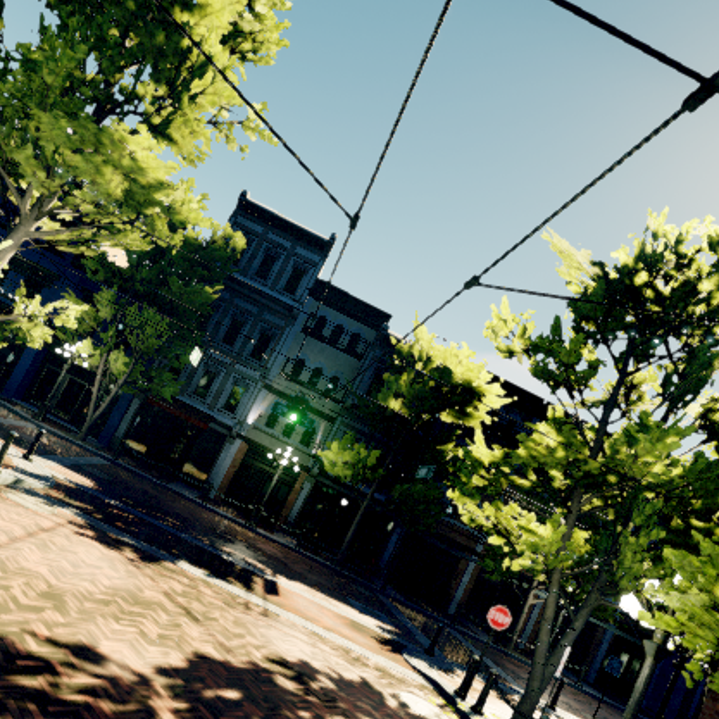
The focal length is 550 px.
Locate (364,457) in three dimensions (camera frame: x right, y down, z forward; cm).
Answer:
(13, 403, 2194)

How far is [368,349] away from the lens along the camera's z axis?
28.8 meters

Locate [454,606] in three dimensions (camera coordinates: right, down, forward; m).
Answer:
(4.66, 12.41, 26.99)

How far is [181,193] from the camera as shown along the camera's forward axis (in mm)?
9050

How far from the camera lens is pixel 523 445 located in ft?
33.8

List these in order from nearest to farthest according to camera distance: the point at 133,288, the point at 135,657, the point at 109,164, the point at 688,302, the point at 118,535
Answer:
the point at 135,657 → the point at 109,164 → the point at 118,535 → the point at 688,302 → the point at 133,288

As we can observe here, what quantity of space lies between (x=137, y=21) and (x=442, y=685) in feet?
43.3

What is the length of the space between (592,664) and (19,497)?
2895 cm

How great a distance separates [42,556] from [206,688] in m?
3.32

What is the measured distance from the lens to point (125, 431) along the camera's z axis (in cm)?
2546

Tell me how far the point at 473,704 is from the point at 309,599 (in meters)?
4.90

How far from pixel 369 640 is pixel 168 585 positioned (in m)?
5.72

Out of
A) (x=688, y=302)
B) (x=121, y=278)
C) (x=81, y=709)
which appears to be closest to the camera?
(x=81, y=709)

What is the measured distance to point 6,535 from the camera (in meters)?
7.31

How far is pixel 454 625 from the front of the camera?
2248cm

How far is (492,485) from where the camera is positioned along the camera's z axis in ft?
37.7

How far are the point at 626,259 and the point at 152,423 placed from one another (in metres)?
21.0

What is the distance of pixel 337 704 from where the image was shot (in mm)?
7341

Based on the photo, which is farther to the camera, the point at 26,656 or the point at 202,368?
the point at 202,368

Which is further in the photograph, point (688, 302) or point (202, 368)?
point (202, 368)

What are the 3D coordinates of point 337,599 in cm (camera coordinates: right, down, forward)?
(-70, 719, 1577)

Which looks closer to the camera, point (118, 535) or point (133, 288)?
point (118, 535)

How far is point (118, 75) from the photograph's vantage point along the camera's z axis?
8866mm
